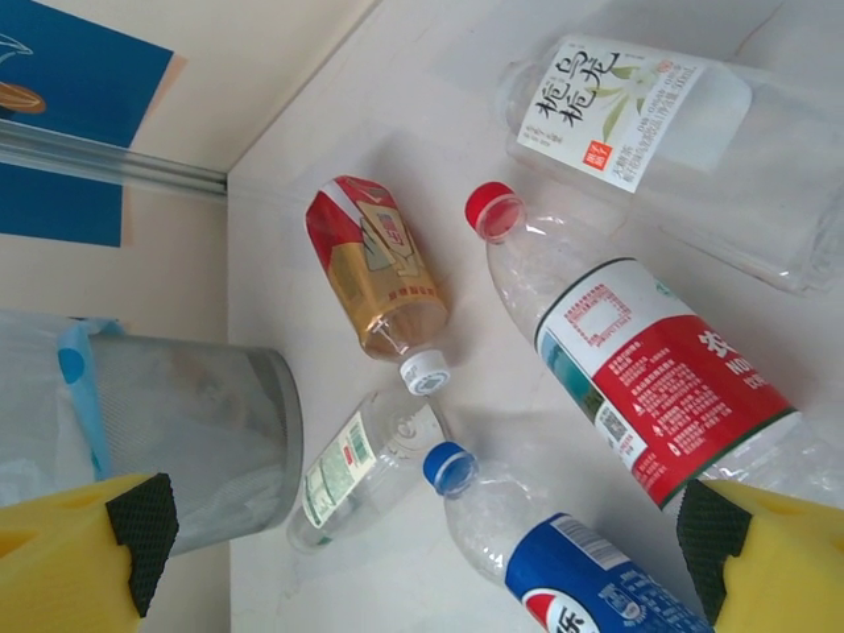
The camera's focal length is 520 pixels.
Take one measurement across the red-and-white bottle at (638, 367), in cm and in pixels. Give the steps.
Real size ≈ 6.2 cm
Edge pixels: (589, 417), (694, 312)
Size in pixels = √((694 − 589)² + (417 − 312)²) = 148 px
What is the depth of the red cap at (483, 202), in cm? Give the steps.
Real size ≈ 2.8 cm
Edge pixels: (467, 217), (504, 185)
Size in pixels = √((504 − 467)² + (217 − 185)²) = 49 px
Depth = focal length × real size ÷ size in pixels = 520 × 2.8 ÷ 49 = 29.7 cm
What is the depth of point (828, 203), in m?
0.172
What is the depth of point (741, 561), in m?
0.077
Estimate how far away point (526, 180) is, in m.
0.330
